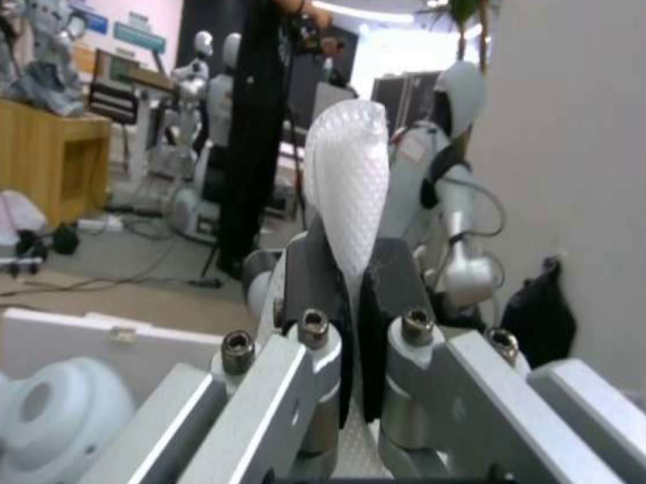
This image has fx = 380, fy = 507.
Checking: how far is pixel <190, 102> from my camera right now? Tell me briefly.
Along the camera's viewing axis, pixel <190, 102> is 3.11 m out.
Tell me the distance between pixel <568, 252> and pixel <169, 157>. Tell me briefly.
The distance of pixel <568, 252> from pixel <169, 157> is about 3.79 m.
Camera distance of pixel <570, 39>? Tell me briefly.
The distance from the camera to pixel <570, 39> is 1.79 m.
So which is further, pixel <8, 91> or pixel <568, 252>? Use a full sentence.
Measured from the camera, the farther of pixel <8, 91> and pixel <568, 252> is pixel <8, 91>.
Of the two, pixel <169, 157> and pixel <585, 269>, which is closest to the camera? Use a full sentence.
Looking at pixel <169, 157> and pixel <585, 269>, what sits nearer the lens is pixel <585, 269>.
what depth is pixel <213, 229> at
Tell me briefly.
In camera coordinates, pixel <213, 229> has a depth of 2.81 m.
Tell me how far it is between pixel <190, 102> and pixel <213, 229>. Tell me briefly.
distance from pixel <190, 102> to pixel <213, 229> is roughly 0.91 m
